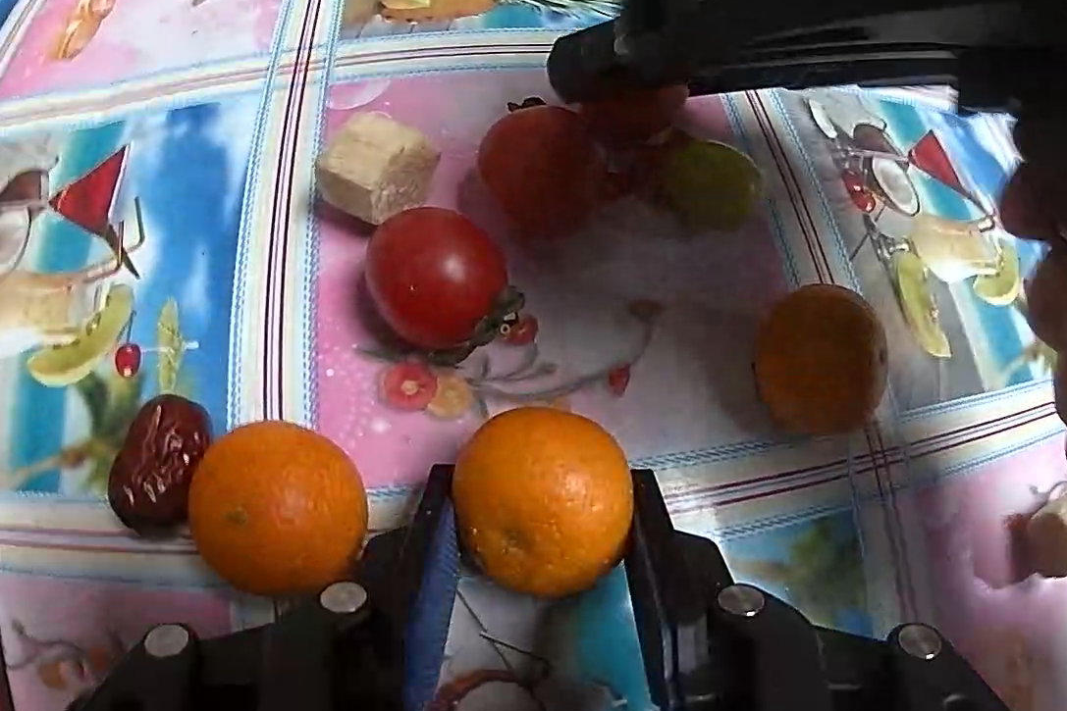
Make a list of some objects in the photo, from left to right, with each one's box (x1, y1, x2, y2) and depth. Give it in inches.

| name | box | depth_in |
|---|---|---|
| green fruit | [27, 283, 134, 387] | 4.7 |
| brown dried date | [108, 394, 212, 534] | 3.9 |
| beige cube | [316, 112, 439, 225] | 5.0 |
| red tomato | [364, 207, 507, 351] | 4.6 |
| red tomato | [476, 105, 606, 236] | 5.1 |
| green fruit | [660, 138, 763, 230] | 5.6 |

